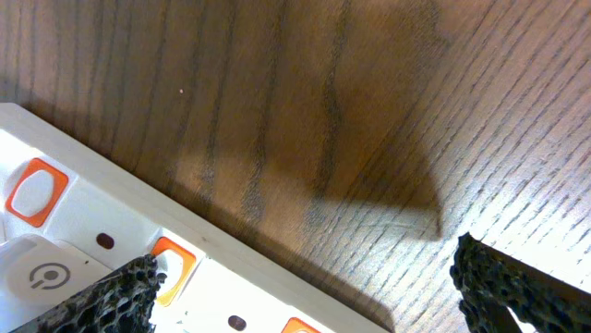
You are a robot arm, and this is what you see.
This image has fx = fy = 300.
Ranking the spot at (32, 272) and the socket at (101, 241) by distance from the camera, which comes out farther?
socket at (101, 241)
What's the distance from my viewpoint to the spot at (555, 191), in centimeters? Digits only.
9.4
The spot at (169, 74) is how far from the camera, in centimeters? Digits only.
10.8
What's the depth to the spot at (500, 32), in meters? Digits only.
0.086
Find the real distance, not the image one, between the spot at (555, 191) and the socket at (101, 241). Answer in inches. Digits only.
6.0
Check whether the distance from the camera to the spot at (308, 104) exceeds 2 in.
Yes
